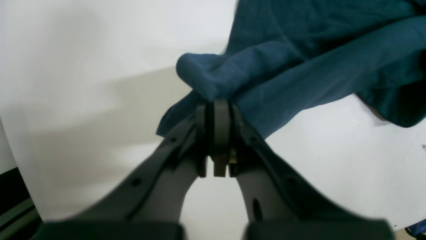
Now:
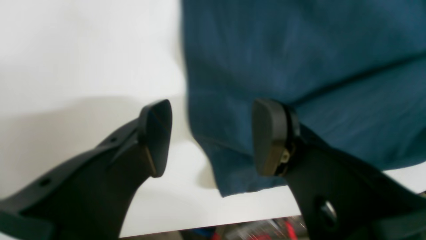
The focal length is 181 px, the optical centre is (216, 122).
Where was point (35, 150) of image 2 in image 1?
[100, 168]
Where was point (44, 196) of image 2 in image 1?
on the gripper
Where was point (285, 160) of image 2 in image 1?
on the gripper
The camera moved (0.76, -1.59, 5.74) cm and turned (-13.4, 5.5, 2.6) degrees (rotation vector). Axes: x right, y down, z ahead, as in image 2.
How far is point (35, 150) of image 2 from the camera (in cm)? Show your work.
Match in image 1: (100, 168)
Lens distortion: small
Without the rotation = (100, 168) rotated by (13.4, -5.5, -2.6) degrees = (80, 132)
Disparity in x = 80 - 35 = 45 px
Pixels from centre = 80 - 216 = -136 px
Depth = (focal length * move right - pixels from centre * move ahead) / disparity = (181 * 0.76 - (-136) * 5.74) / 45 = (137.56 - (-780.64)) / 45 = 918.2 / 45 = 20.4 cm
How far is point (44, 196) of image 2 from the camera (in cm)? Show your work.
Match in image 1: it moves with the camera, so can't triangulate
Depth by eye ~ 4.8 cm
